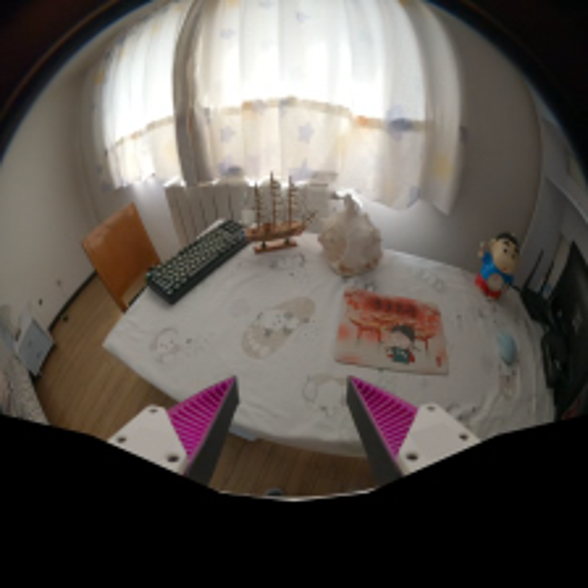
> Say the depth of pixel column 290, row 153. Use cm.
Relative to the camera, pixel column 290, row 153 sits at a depth of 70.1 cm.
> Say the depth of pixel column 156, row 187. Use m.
Pixel column 156, row 187 sits 1.055 m from the camera.
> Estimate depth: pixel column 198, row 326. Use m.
The estimated depth of pixel column 198, row 326 from the camera is 0.472 m.
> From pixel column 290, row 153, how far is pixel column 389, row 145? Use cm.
Measured point to point, pixel column 290, row 153 and pixel column 389, row 145 are 34.4 cm apart.
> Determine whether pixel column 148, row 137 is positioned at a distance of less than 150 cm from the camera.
Yes.
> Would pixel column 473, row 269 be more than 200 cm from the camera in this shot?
No.
